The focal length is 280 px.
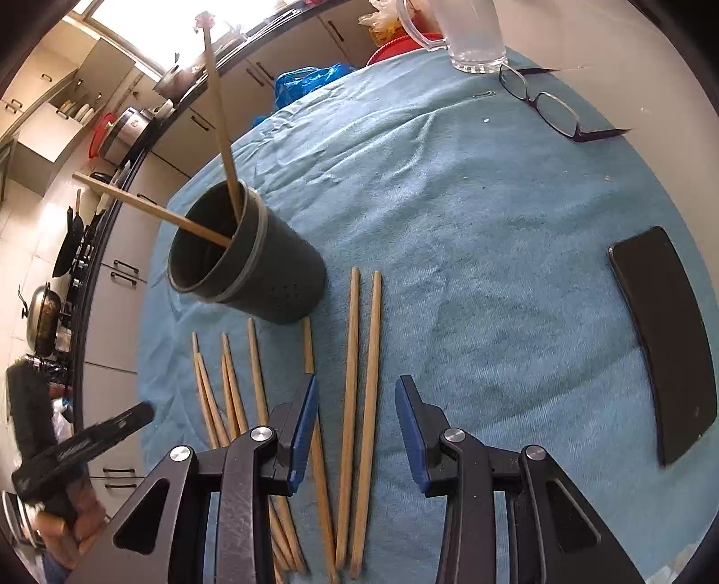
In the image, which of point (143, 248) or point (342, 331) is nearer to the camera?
point (342, 331)

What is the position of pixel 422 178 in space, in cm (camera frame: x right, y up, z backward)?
(5.3, 9.7, -21.7)

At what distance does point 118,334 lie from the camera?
2.343ft

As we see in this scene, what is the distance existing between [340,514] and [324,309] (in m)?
0.16

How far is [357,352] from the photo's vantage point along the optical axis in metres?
0.19

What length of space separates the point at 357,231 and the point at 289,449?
185mm

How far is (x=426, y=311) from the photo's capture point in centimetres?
18.0

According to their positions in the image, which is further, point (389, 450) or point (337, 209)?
point (337, 209)

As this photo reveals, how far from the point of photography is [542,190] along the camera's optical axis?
170 mm

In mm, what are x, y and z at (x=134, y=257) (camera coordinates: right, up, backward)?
(-941, 163, -870)

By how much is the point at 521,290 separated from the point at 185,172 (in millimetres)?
1710

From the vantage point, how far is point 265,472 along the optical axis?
0.199 ft

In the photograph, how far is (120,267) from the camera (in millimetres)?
793

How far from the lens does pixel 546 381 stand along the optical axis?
132 millimetres

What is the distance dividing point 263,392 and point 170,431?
0.596 feet

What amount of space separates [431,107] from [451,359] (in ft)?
0.84

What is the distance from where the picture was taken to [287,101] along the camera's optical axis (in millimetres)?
662

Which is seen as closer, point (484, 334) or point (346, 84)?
point (484, 334)

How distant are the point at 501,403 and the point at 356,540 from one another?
0.447 ft

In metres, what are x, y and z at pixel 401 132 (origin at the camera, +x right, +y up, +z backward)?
(0.043, 0.163, -0.246)

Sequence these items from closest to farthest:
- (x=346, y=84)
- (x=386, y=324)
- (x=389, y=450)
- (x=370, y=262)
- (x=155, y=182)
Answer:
1. (x=389, y=450)
2. (x=386, y=324)
3. (x=370, y=262)
4. (x=346, y=84)
5. (x=155, y=182)

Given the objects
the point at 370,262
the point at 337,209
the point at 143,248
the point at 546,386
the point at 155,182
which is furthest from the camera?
the point at 155,182

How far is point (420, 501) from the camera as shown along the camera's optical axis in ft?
0.45
